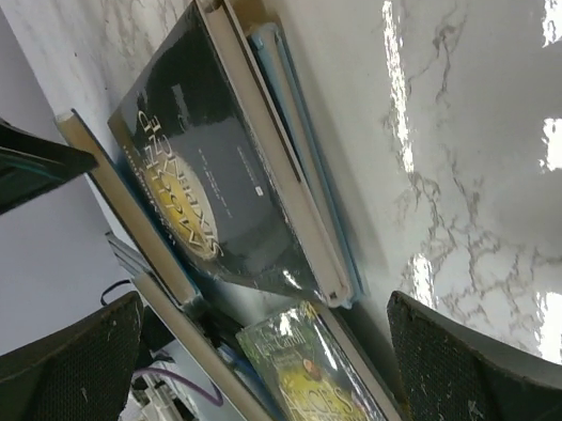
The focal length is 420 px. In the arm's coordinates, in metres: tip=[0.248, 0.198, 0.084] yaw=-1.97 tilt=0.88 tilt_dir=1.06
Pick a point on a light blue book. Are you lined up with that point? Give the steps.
Light blue book: at (269, 50)
Spot straight below the gripper: (400, 208)
Gap right in the image ~ -0.074 m
Gap up in the image ~ 0.050 m
Image right, in the arm's axes = (cos(yaw), sin(yaw)) = (cos(-1.97), sin(-1.97)) = (-0.389, -0.921)
Image up, in the arm's axes = (-sin(yaw), cos(yaw)) = (0.921, -0.389)
Move = gap right * image right + gap up * image up = -0.074 * (-0.389, -0.921) + 0.050 * (0.921, -0.389) = (0.075, 0.049) m
Goal = tip + move = (0.248, 0.198) + (0.075, 0.049) = (0.323, 0.247) m
Distance to move = sqrt(0.075**2 + 0.049**2) = 0.090 m
Lined up (within 0.02 m)? 0.090 >= 0.02, so no
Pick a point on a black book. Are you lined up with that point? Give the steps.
Black book: at (199, 130)
Spot straight below the gripper: (400, 208)
Gap right in the image ~ -0.104 m
Gap up in the image ~ 0.006 m
Image right, in the arm's axes = (cos(yaw), sin(yaw)) = (cos(-1.97), sin(-1.97)) = (-0.389, -0.921)
Image up, in the arm's axes = (-sin(yaw), cos(yaw)) = (0.921, -0.389)
Move = gap right * image right + gap up * image up = -0.104 * (-0.389, -0.921) + 0.006 * (0.921, -0.389) = (0.046, 0.093) m
Goal = tip + move = (0.248, 0.198) + (0.046, 0.093) = (0.294, 0.291) m
Distance to move = sqrt(0.046**2 + 0.093**2) = 0.104 m
Lined up (within 0.02 m)? 0.104 >= 0.02, so no
